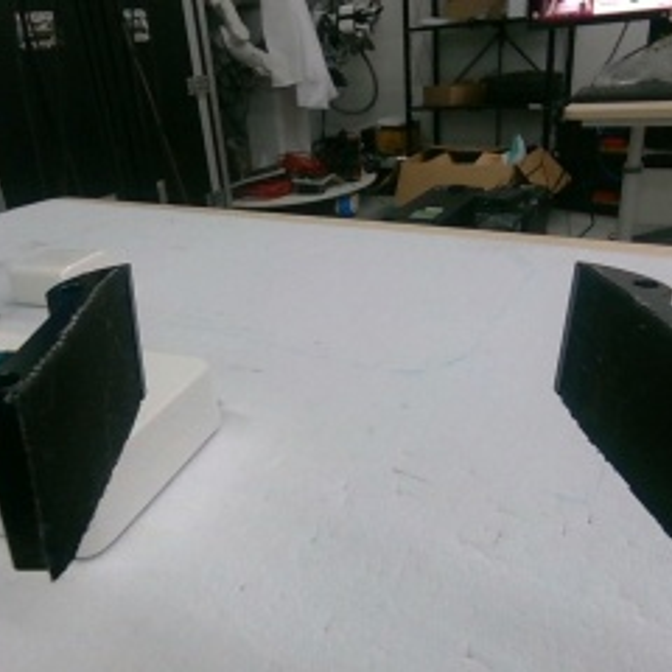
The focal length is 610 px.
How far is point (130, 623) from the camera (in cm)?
17.4
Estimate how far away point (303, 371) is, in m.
0.29
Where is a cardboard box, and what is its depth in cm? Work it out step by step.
Position in the image: (443, 166)
Endpoints: (398, 179), (505, 160)
Size in the image = √((505 − 398)² + (179 − 160)²) = 109 px
Actual size ≈ 48.2 cm
Distance = focal length × actual size ÷ size in the image = 610 × 48.2 ÷ 109 = 269.7 cm
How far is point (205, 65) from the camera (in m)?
2.59
